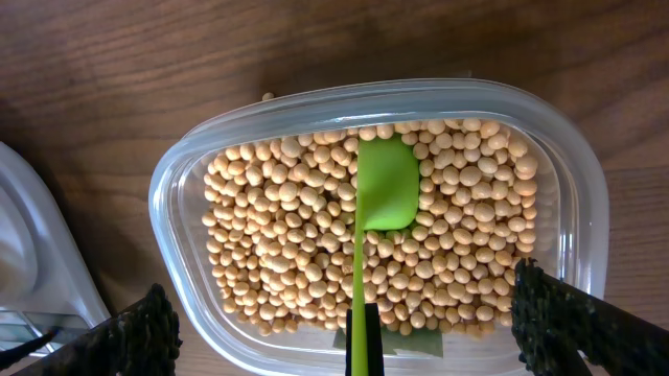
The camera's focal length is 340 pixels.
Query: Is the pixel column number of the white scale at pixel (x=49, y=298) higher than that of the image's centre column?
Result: no
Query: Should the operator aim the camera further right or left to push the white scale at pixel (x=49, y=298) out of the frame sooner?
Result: right
